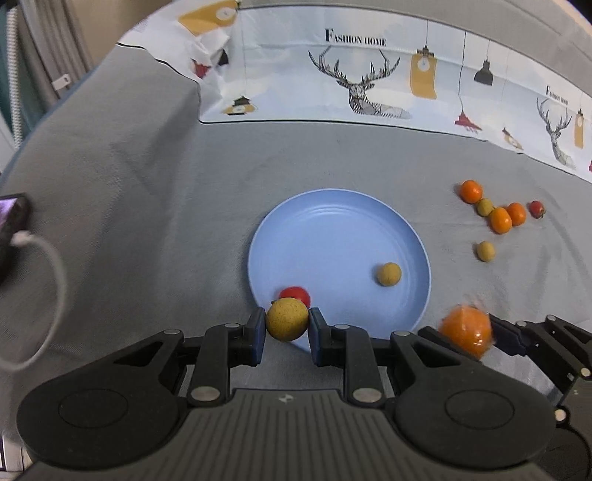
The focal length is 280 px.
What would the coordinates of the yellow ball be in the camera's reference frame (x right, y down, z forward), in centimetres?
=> (-0.1, 3.5, 12.9)
